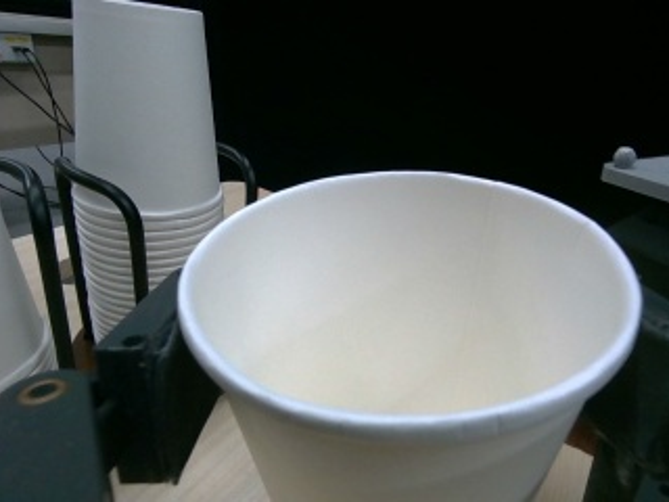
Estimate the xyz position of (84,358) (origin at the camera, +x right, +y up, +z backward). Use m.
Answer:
(-0.143, -0.062, -0.266)

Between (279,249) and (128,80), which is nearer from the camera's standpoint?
(279,249)

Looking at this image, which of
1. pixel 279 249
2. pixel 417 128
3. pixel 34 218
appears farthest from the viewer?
pixel 417 128

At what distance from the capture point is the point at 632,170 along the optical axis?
131 mm

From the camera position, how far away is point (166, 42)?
0.654 ft

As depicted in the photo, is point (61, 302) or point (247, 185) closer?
point (61, 302)

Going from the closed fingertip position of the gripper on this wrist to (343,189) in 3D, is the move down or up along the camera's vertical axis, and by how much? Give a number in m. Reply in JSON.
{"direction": "up", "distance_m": 0.023}

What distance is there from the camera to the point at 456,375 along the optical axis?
0.105m

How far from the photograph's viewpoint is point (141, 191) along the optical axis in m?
0.214

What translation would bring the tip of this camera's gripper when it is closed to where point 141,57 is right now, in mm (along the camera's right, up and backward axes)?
(-97, 90, -84)

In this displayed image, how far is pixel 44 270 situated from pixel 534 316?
0.180m

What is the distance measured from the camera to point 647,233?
0.420 ft

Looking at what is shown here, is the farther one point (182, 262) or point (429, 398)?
point (182, 262)

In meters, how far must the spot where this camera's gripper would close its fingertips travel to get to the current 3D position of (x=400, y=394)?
0.030

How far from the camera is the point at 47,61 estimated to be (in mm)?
1466

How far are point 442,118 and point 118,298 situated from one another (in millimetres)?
535

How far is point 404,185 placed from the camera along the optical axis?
99 millimetres

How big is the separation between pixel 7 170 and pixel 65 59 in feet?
5.272

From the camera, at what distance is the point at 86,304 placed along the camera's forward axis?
0.270 meters

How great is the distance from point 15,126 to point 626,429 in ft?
5.720

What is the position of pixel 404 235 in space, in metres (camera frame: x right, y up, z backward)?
(0.016, 0.003, -0.099)

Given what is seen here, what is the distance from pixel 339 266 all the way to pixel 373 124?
26.85 inches

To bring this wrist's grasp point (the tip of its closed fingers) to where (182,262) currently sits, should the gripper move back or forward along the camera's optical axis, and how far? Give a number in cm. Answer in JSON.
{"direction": "forward", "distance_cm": 12.4}

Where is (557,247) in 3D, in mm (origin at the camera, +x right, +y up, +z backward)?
(40, 1, -80)

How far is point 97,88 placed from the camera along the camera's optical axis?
201mm

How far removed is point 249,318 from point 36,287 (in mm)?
309

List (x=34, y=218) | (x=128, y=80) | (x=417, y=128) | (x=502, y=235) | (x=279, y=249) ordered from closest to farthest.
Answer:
(x=502, y=235) < (x=279, y=249) < (x=34, y=218) < (x=128, y=80) < (x=417, y=128)
